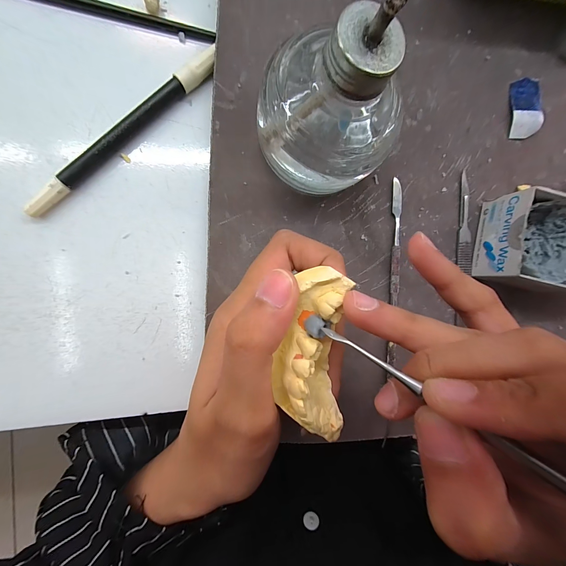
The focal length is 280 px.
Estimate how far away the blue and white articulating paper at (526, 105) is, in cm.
19.5
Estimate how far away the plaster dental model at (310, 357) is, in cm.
10.6
